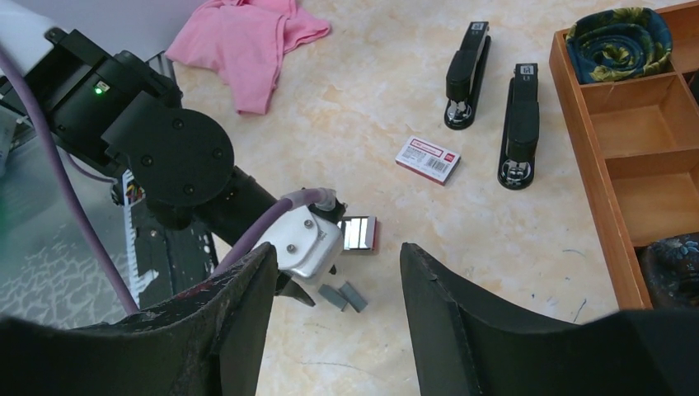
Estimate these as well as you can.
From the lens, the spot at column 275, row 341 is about 39.7 centimeters away.
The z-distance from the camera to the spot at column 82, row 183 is 63.1 centimeters.
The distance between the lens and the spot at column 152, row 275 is 48.6 centimeters.
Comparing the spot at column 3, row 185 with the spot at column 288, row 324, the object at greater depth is the spot at column 3, row 185.
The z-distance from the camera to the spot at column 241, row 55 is 60.8 centimeters.
